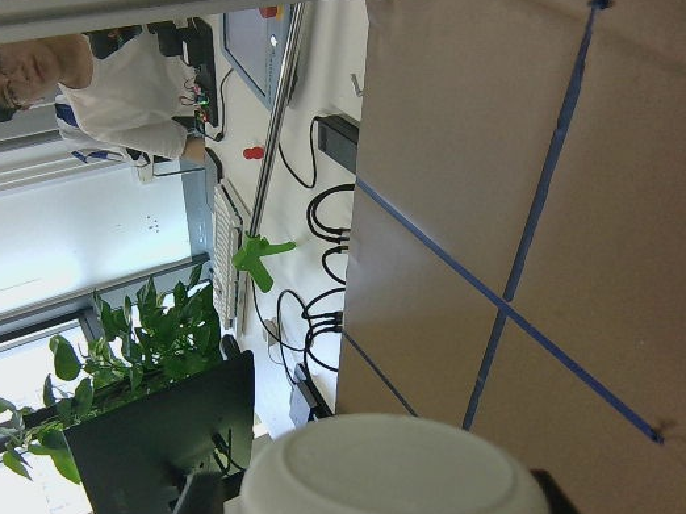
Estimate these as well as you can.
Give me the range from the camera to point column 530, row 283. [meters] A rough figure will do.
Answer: About 0.51 meters from the camera.
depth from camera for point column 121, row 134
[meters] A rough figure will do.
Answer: 1.54 meters, roughly.
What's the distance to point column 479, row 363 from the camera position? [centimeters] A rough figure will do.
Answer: The depth is 60 centimeters.
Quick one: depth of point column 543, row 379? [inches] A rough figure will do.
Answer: Around 21 inches.
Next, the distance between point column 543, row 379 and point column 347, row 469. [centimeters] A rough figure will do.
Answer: Close to 44 centimeters.
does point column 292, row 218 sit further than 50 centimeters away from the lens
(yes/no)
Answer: Yes
